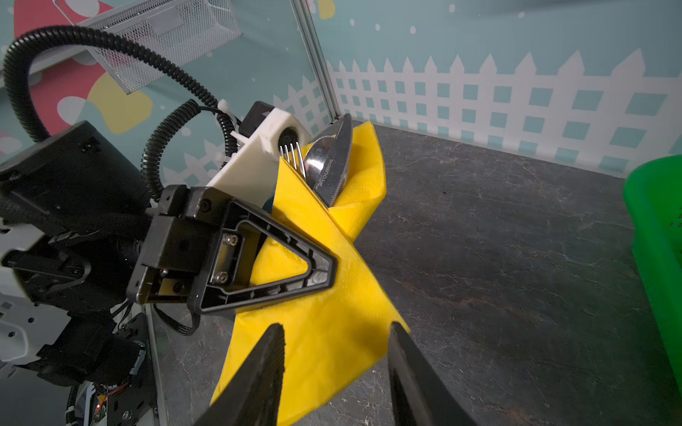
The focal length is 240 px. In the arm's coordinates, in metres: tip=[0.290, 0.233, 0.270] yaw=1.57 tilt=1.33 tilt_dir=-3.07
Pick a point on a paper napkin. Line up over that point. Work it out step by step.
Paper napkin: at (320, 368)
Going straight down, the gripper lands at: (351, 365)
Error right in the image ≈ -0.016 m
Error up in the image ≈ 0.001 m
Image right, in the arm's axes = (cos(yaw), sin(yaw)) = (cos(1.57), sin(1.57)) = (0.001, 1.000)
Image up, in the arm's axes = (-sin(yaw), cos(yaw)) = (-1.000, 0.001)
Move = error right × image right + error up × image up = -0.016 × (0.001, 1.000) + 0.001 × (-1.000, 0.001) = (-0.001, -0.016) m
Target = tip + move = (0.290, 0.233) + (-0.001, -0.016) = (0.289, 0.217) m
Distance to move = √((-0.001)² + (-0.016)²) = 0.016 m
Lined up before moving (within 0.02 m)? 0.016 < 0.02, so yes
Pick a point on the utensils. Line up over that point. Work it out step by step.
Utensils: at (320, 166)
Going straight down, the gripper lands at: (351, 365)
Error right in the image ≈ -0.002 m
Error up in the image ≈ 0.095 m
Image right, in the arm's axes = (cos(yaw), sin(yaw)) = (cos(1.57), sin(1.57)) = (0.001, 1.000)
Image up, in the arm's axes = (-sin(yaw), cos(yaw)) = (-1.000, 0.001)
Move = error right × image right + error up × image up = -0.002 × (0.001, 1.000) + 0.095 × (-1.000, 0.001) = (-0.095, -0.002) m
Target = tip + move = (0.290, 0.233) + (-0.095, -0.002) = (0.195, 0.231) m
Distance to move = √((-0.095)² + (-0.002)²) = 0.095 m
Lined up before moving (within 0.02 m)? 0.095 ≥ 0.02, so no
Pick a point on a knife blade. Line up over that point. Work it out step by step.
Knife blade: at (338, 154)
Going straight down, the gripper lands at: (351, 365)
Error right in the image ≈ 0.012 m (measured in the arm's xy plane; from this camera angle, the point appears left of the landing spot)
Error up in the image ≈ 0.095 m
Image right, in the arm's axes = (cos(yaw), sin(yaw)) = (cos(1.57), sin(1.57)) = (0.001, 1.000)
Image up, in the arm's axes = (-sin(yaw), cos(yaw)) = (-1.000, 0.001)
Move = error right × image right + error up × image up = 0.012 × (0.001, 1.000) + 0.095 × (-1.000, 0.001) = (-0.095, 0.012) m
Target = tip + move = (0.290, 0.233) + (-0.095, 0.012) = (0.195, 0.245) m
Distance to move = √((-0.095)² + 0.012²) = 0.096 m
Lined up before moving (within 0.02 m)? 0.096 ≥ 0.02, so no
